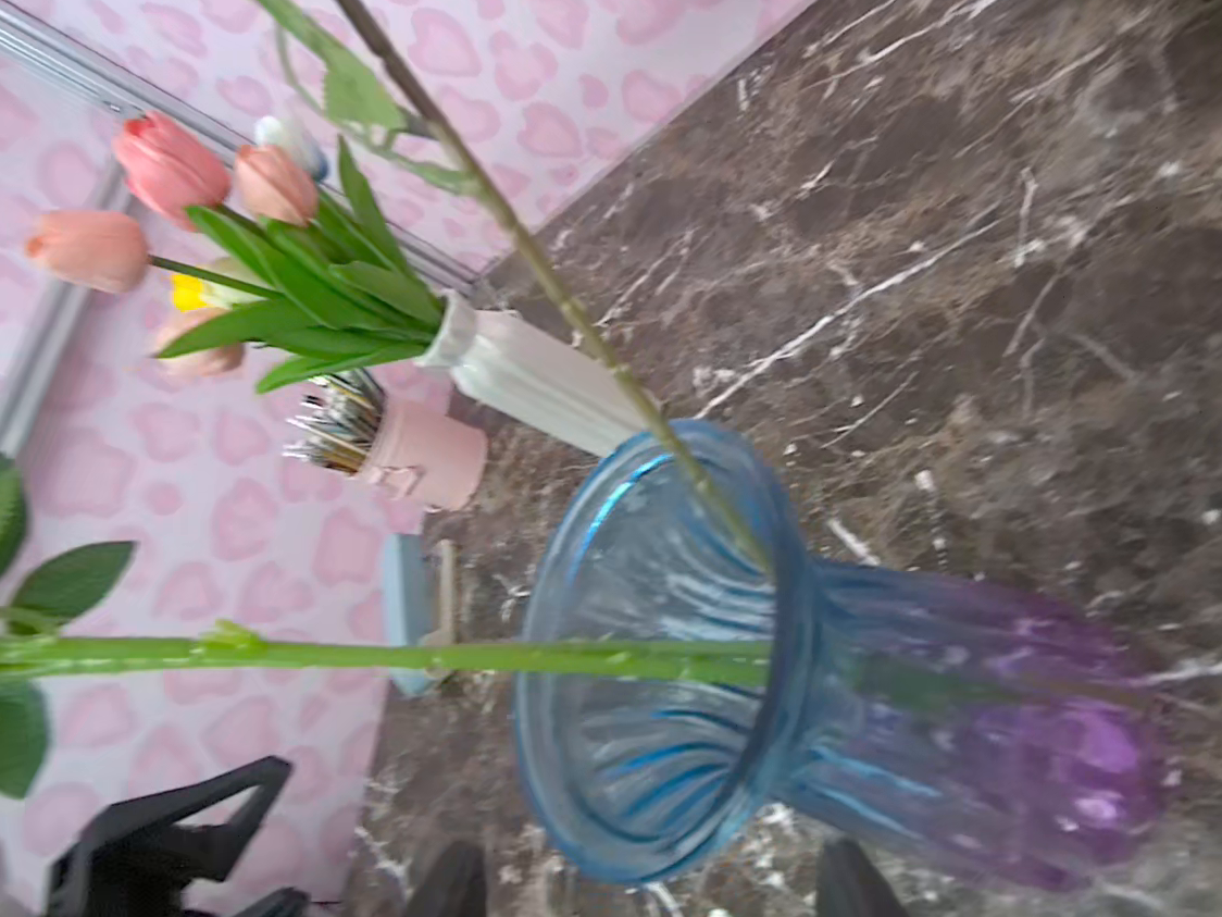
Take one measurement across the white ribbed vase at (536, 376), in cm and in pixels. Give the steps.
Actual size ≈ 5.9 cm
Opposite edges: (516, 419), (554, 338)
Apparent size = √((554 - 516)² + (419 - 338)²) = 89 px
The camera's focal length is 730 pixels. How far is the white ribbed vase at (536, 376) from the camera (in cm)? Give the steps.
Distance from the camera = focal length · actual size / apparent size = 730 · 5.9 / 89 = 48.4 cm
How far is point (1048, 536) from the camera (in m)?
0.32
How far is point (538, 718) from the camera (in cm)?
19.4
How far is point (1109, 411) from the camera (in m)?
0.32
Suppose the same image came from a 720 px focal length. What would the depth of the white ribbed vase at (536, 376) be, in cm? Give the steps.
Distance from the camera = focal length · actual size / apparent size = 720 · 5.9 / 89 = 47.7 cm
